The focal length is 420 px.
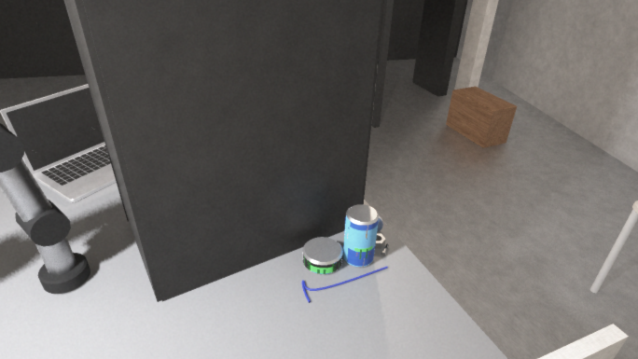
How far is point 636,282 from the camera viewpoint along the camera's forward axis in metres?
1.885

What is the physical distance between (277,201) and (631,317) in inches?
66.28

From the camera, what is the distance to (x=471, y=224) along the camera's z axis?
7.206 feet

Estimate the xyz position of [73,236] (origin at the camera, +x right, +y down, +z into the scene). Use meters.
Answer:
(-0.564, 0.131, 0.947)

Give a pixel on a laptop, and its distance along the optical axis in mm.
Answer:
(62,143), 1186 mm

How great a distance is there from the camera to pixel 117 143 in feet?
2.007

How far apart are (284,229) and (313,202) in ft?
0.278

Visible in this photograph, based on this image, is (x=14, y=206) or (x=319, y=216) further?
(x=319, y=216)

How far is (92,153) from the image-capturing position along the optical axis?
1.240 meters

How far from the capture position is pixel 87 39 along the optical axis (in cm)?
52.8

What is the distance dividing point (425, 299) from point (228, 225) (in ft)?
1.341

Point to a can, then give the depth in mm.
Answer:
(360, 235), 838 mm

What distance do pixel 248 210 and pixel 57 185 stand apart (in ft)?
2.084

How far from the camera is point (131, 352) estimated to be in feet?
2.313

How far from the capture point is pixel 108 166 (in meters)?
1.182

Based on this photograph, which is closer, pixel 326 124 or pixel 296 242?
pixel 326 124

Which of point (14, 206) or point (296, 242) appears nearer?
point (14, 206)

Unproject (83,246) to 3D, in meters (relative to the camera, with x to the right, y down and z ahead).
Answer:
(-0.524, 0.150, 0.920)

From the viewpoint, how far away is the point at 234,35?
0.625m
